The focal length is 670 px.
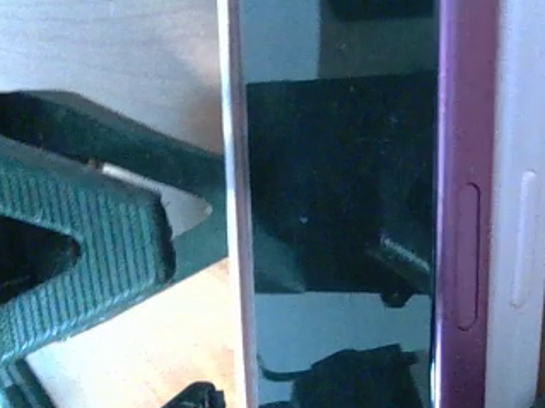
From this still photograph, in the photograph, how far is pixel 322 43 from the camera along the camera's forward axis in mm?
99

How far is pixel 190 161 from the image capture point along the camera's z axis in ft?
0.514

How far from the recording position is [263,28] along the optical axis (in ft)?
0.376

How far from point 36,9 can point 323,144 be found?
0.234 meters

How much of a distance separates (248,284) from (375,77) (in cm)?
5.8

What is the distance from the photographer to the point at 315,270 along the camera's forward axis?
110mm

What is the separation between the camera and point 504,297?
83 mm

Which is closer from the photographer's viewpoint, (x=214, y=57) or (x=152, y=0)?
(x=214, y=57)

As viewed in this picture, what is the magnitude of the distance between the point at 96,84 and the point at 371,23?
173mm

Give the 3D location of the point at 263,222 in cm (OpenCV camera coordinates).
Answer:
(-0.1, 0.3, 12.4)

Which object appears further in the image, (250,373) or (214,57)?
(214,57)

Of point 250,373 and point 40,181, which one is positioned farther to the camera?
point 250,373

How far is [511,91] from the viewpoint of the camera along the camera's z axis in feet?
0.250

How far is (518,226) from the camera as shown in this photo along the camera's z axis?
8.1cm

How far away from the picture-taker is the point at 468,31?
75 mm

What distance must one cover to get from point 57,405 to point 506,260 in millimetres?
357

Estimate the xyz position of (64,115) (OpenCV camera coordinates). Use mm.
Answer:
(-50, -22, 172)

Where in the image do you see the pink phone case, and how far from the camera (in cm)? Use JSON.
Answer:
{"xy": [539, 120], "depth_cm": 7.8}
